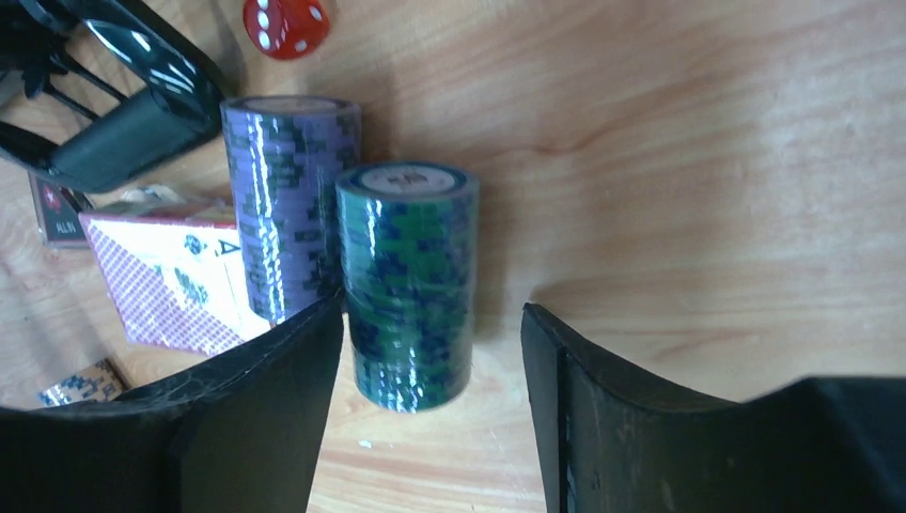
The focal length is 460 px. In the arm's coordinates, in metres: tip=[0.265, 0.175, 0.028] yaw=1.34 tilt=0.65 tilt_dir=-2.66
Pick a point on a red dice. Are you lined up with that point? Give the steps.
Red dice: at (287, 24)
Where the gripper would land if it went straight down: (430, 308)
Gap right in the picture: about -0.045 m
Gap up in the picture: about 0.086 m
Picture right, in the arm's axes = (cos(yaw), sin(yaw)) = (cos(1.34), sin(1.34)) = (0.229, 0.973)
Picture up, in the arm's axes = (-sin(yaw), cos(yaw)) = (-0.973, 0.229)
Move = gap right * picture right + gap up * picture up = -0.045 * (0.229, 0.973) + 0.086 * (-0.973, 0.229) = (-0.094, -0.024) m
Goal = tip + move = (0.265, 0.175) + (-0.094, -0.024) = (0.171, 0.151) m
Distance to move = sqrt((-0.094)^2 + (-0.024)^2) = 0.097 m
Lined up (within 0.02 m)? 0.097 >= 0.02, so no
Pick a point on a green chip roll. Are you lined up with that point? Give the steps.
Green chip roll: at (407, 202)
Where the gripper would land if it went straight down: (430, 308)
Gap right in the picture: about 0.006 m (as if seen from straight overhead; perspective puts the point's pixel left of the landing spot)
Gap up in the picture: about 0.043 m
Picture right, in the arm's axes = (cos(yaw), sin(yaw)) = (cos(1.34), sin(1.34)) = (0.229, 0.973)
Picture up, in the arm's axes = (-sin(yaw), cos(yaw)) = (-0.973, 0.229)
Move = gap right * picture right + gap up * picture up = 0.006 * (0.229, 0.973) + 0.043 * (-0.973, 0.229) = (-0.040, 0.016) m
Goal = tip + move = (0.265, 0.175) + (-0.040, 0.016) = (0.225, 0.191) m
Distance to move = sqrt((-0.040)^2 + 0.016^2) = 0.043 m
Lined up (within 0.02 m)? 0.043 >= 0.02, so no
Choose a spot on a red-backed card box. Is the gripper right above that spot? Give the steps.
Red-backed card box: at (165, 246)
Where the gripper would land if it went straight down: (430, 308)
Gap right in the picture: about -0.115 m
Gap up in the picture: about 0.007 m
Picture right, in the arm's axes = (cos(yaw), sin(yaw)) = (cos(1.34), sin(1.34)) = (0.229, 0.973)
Picture up, in the arm's axes = (-sin(yaw), cos(yaw)) = (-0.973, 0.229)
Move = gap right * picture right + gap up * picture up = -0.115 * (0.229, 0.973) + 0.007 * (-0.973, 0.229) = (-0.033, -0.110) m
Goal = tip + move = (0.265, 0.175) + (-0.033, -0.110) = (0.232, 0.065) m
Distance to move = sqrt((-0.033)^2 + (-0.110)^2) = 0.115 m
Lined up (within 0.02 m)? 0.115 >= 0.02, so no
